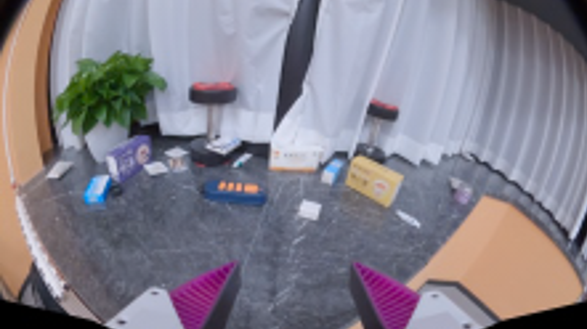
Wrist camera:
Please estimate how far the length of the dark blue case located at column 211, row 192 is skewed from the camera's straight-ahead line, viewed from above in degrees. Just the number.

86

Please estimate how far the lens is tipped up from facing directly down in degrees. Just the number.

63

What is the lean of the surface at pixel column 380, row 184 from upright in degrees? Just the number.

1

